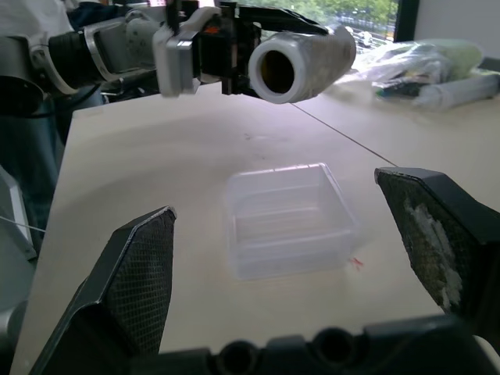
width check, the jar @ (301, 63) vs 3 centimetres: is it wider Yes
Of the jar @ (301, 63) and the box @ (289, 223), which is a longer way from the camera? The box
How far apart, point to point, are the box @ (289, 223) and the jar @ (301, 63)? Approximately 0.144 metres
